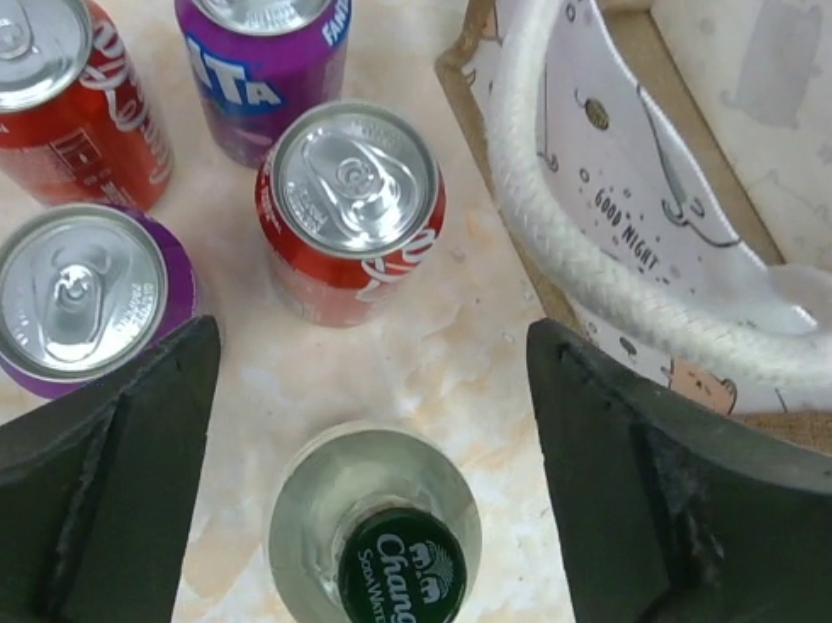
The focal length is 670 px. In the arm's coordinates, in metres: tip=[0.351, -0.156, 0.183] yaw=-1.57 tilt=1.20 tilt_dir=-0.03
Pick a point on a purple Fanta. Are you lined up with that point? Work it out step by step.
Purple Fanta: at (264, 11)
Going straight down, the gripper lands at: (349, 408)
Offset right in the image: about -0.035 m
Offset up in the image: about 0.121 m
Image right, in the arm's axes = (cos(yaw), sin(yaw)) = (cos(-1.57), sin(-1.57)) = (0.001, -1.000)
Image up, in the arm's axes = (-sin(yaw), cos(yaw)) = (1.000, 0.001)
Move = offset right * image right + offset up * image up = -0.035 * (0.001, -1.000) + 0.121 * (1.000, 0.001) = (0.121, 0.035) m
New position = tip + move = (0.351, -0.156) + (0.121, 0.035) = (0.472, -0.121) m
Distance to move = sqrt(0.121^2 + 0.035^2) = 0.126 m
Lined up (within 0.02 m)? 0.126 >= 0.02, so no
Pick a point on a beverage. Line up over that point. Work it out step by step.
Beverage: at (371, 555)
Going straight down, the gripper lands at: (349, 408)
Offset right in the image: about 0.000 m
Offset up in the image: about -0.046 m
Image right, in the arm's axes = (cos(yaw), sin(yaw)) = (cos(-1.57), sin(-1.57)) = (0.001, -1.000)
Image up, in the arm's axes = (-sin(yaw), cos(yaw)) = (1.000, 0.001)
Move = offset right * image right + offset up * image up = 0.000 * (0.001, -1.000) + (-0.046) * (1.000, 0.001) = (-0.046, 0.000) m
New position = tip + move = (0.351, -0.156) + (-0.046, 0.000) = (0.305, -0.156) m
Distance to move = sqrt((-0.046)^2 + 0.000^2) = 0.046 m
Lined up already (within 0.02 m)? 0.046 >= 0.02, so no
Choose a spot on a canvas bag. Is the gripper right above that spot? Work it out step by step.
Canvas bag: at (668, 61)
Going straight down, the gripper lands at: (349, 408)
Offset right in the image: about 0.175 m
Offset up in the image: about 0.190 m
Image right, in the arm's axes = (cos(yaw), sin(yaw)) = (cos(-1.57), sin(-1.57)) = (0.001, -1.000)
Image up, in the arm's axes = (-sin(yaw), cos(yaw)) = (1.000, 0.001)
Move = offset right * image right + offset up * image up = 0.175 * (0.001, -1.000) + 0.190 * (1.000, 0.001) = (0.190, -0.175) m
New position = tip + move = (0.351, -0.156) + (0.190, -0.175) = (0.541, -0.331) m
Distance to move = sqrt(0.190^2 + (-0.175)^2) = 0.258 m
Lined up (within 0.02 m)? 0.258 >= 0.02, so no
